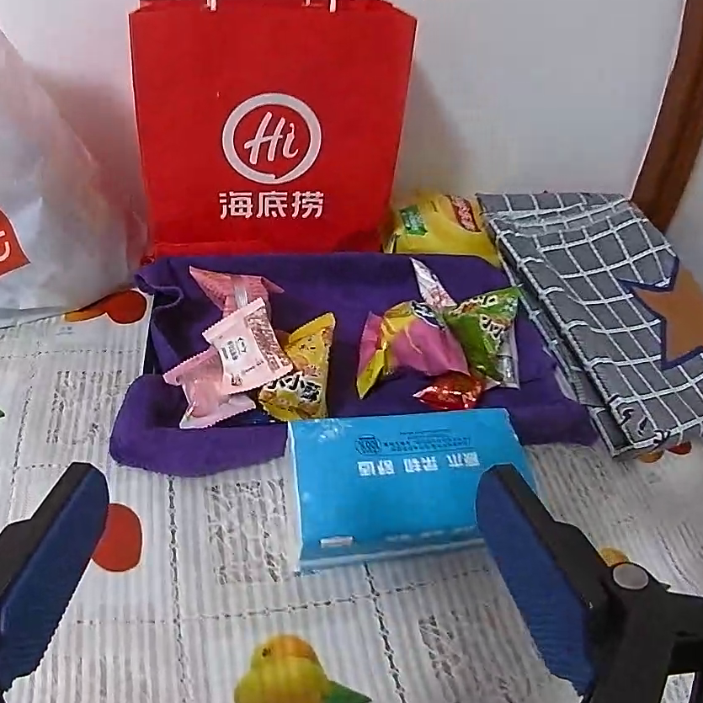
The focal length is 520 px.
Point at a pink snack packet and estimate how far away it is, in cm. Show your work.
Location: (247, 343)
Opposite edges: (220, 359), (276, 335)
Span in the image = sqrt((276 - 220)^2 + (359 - 335)^2) = 61 px
True span ≈ 4.4 cm
Depth = focal length * true span / span in the image = 520 * 4.4 / 61 = 37.5 cm
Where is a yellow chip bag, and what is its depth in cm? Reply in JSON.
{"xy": [439, 221], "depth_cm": 54.5}
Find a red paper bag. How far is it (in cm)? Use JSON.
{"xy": [270, 103], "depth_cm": 39.8}
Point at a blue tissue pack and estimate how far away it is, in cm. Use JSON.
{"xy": [378, 487], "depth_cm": 29.1}
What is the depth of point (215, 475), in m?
0.357
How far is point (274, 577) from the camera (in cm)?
30.5
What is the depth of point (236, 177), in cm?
44.2
